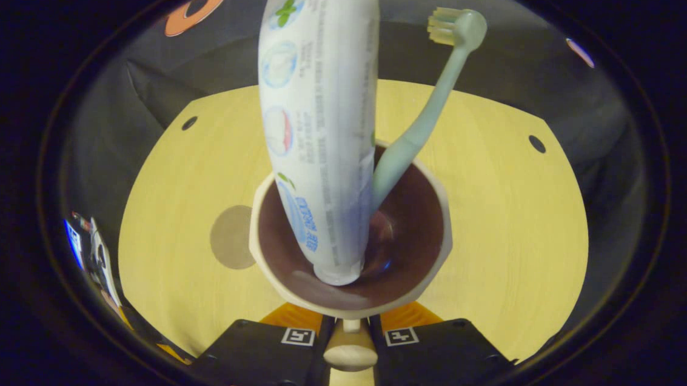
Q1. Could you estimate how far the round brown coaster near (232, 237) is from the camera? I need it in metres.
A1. 0.201 m

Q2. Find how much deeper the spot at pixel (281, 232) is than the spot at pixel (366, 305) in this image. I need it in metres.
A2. 0.021 m

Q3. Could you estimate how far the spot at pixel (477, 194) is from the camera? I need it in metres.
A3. 0.197 m

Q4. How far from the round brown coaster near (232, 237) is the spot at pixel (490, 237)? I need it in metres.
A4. 0.307 m

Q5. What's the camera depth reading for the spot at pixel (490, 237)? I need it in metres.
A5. 0.174 m

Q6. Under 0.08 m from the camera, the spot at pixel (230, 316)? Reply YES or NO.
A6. NO

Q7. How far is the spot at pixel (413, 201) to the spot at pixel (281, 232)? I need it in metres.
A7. 0.070 m

